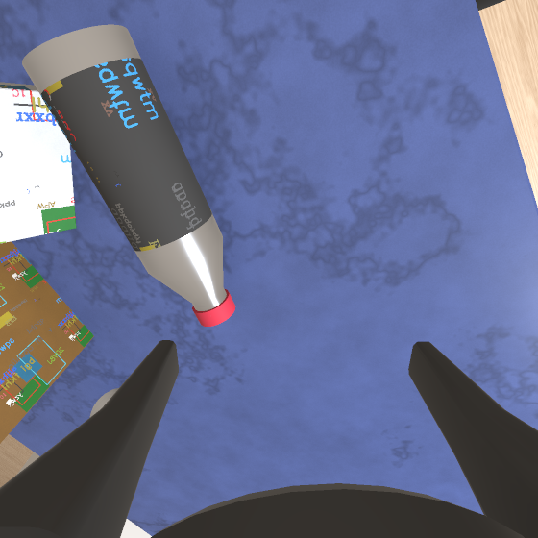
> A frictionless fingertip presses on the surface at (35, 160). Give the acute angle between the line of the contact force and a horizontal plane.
Approx. 30 degrees.
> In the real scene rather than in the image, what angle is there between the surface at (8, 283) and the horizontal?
Approx. 90 degrees.
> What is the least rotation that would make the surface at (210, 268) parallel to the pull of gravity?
Approx. 30 degrees.
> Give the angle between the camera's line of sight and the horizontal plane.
Approx. 58 degrees.
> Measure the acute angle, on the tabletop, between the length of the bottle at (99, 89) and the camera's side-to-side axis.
Approx. 70 degrees.
